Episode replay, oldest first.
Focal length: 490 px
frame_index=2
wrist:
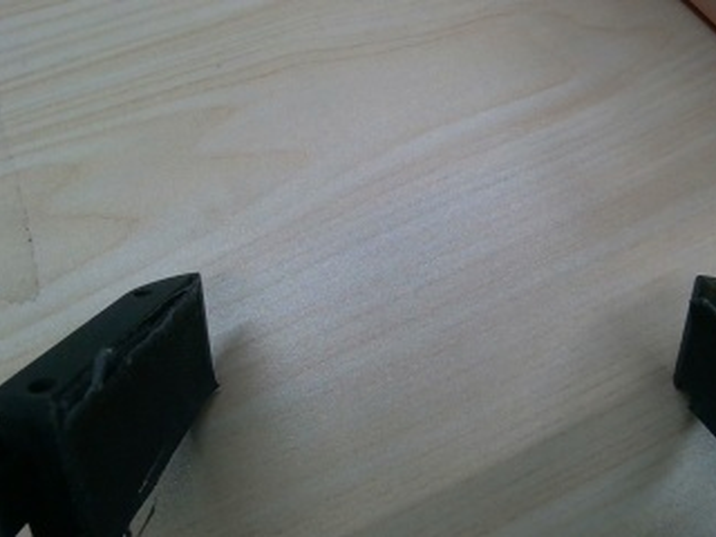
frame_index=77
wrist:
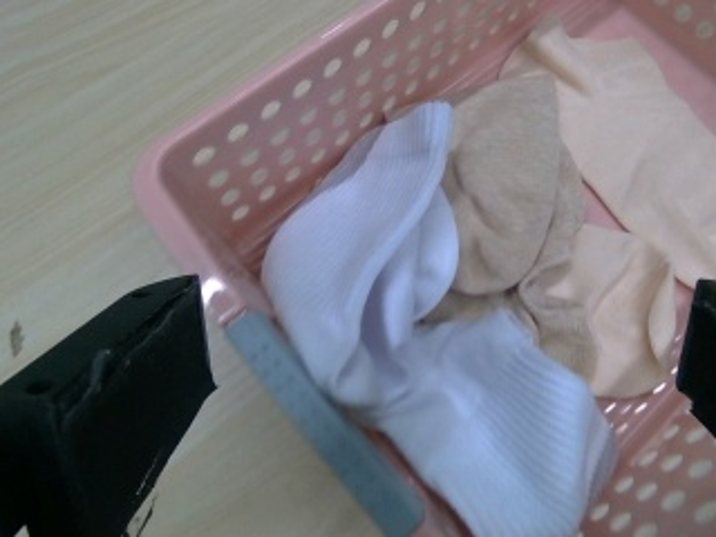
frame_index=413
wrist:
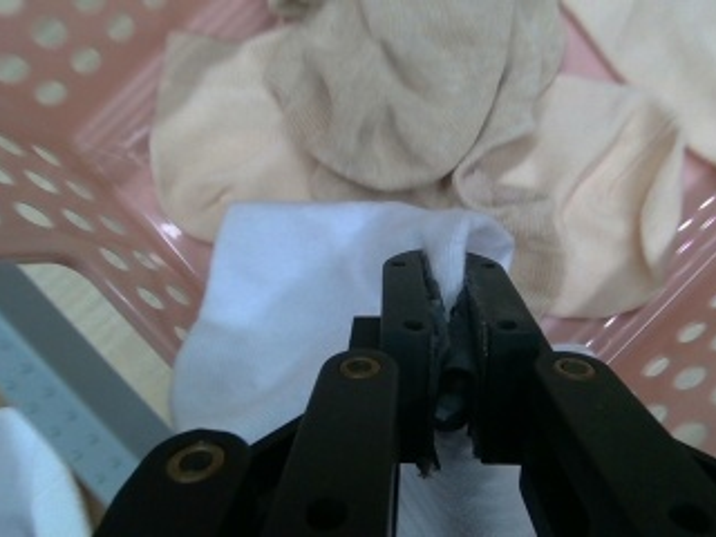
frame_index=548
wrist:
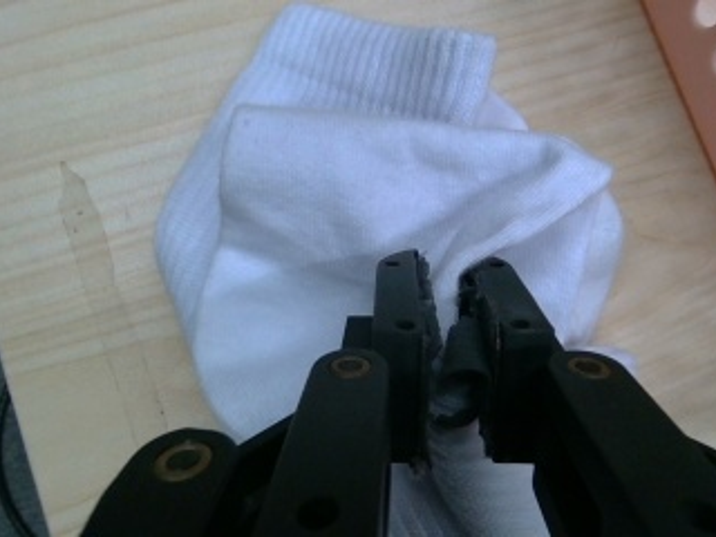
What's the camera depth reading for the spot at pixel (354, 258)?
Around 11.5 centimetres.
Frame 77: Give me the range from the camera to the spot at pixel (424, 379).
Around 19.4 centimetres.
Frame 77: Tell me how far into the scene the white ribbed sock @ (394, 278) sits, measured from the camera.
Roughly 18.5 centimetres from the viewpoint.
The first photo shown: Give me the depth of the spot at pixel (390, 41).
Depth: 13.2 centimetres.
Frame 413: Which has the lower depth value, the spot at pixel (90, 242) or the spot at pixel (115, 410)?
The spot at pixel (115, 410) is nearer.
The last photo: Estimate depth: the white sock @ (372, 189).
About 11.3 centimetres from the camera.
